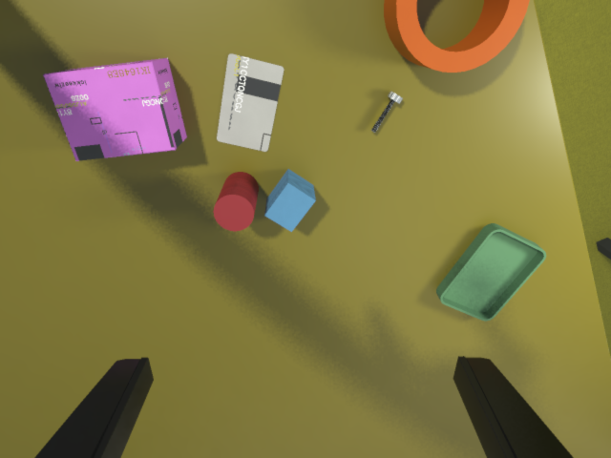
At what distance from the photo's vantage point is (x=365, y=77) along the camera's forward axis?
38.9 centimetres

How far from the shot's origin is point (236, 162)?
1.389 feet

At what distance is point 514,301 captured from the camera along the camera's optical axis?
1.714 feet

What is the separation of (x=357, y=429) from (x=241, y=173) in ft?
1.495

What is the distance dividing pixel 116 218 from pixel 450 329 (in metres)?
0.447

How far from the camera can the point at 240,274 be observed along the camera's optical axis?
0.487 m

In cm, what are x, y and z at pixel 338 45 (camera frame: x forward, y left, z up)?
(37.5, -3.1, 17.4)

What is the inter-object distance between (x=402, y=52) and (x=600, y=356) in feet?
1.736

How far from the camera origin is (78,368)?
54.7cm

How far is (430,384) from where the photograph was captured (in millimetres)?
586

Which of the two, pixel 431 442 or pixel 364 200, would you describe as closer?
pixel 364 200

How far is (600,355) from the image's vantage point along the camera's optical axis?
0.573 metres

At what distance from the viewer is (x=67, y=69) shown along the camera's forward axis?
1.233 feet

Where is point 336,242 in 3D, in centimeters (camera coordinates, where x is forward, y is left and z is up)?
(47.2, -3.7, -1.7)

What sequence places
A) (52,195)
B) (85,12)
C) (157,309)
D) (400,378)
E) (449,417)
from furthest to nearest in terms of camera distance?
1. (449,417)
2. (400,378)
3. (157,309)
4. (52,195)
5. (85,12)

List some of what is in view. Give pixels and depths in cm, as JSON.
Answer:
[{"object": "cylinder", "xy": [237, 201], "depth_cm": 37.2}, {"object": "tray", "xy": [490, 272], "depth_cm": 49.6}, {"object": "block", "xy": [289, 200], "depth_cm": 39.7}, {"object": "box", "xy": [118, 109], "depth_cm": 34.7}, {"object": "bolt", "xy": [387, 110], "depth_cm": 39.6}, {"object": "card", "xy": [249, 102], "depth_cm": 39.5}]

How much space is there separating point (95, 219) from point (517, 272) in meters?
0.511

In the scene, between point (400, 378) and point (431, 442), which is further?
point (431, 442)
